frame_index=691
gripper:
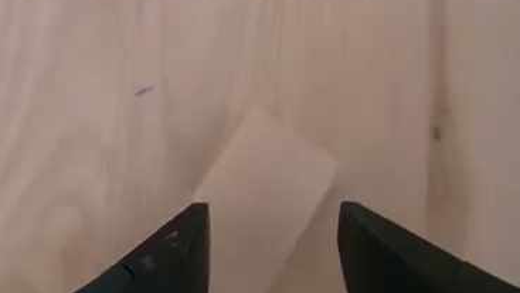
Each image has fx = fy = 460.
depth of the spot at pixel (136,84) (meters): 0.130
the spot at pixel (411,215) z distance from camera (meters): 0.134
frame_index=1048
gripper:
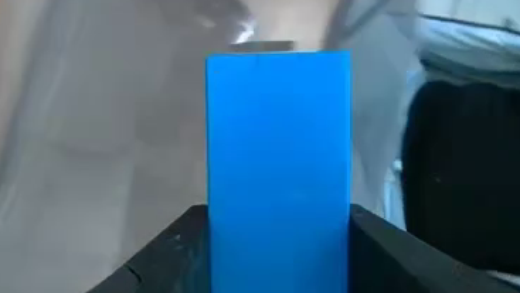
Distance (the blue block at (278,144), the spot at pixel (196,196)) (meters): 0.129
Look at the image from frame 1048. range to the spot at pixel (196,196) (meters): 0.213
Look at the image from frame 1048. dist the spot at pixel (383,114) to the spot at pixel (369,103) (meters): 0.023
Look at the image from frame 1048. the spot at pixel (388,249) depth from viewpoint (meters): 0.080
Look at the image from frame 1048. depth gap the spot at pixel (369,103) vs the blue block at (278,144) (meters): 0.240
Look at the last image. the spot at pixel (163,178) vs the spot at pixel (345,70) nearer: spot at pixel (345,70)
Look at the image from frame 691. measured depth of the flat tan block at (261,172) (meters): 0.131
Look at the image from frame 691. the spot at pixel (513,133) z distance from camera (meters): 0.140
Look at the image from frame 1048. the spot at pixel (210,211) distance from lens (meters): 0.092
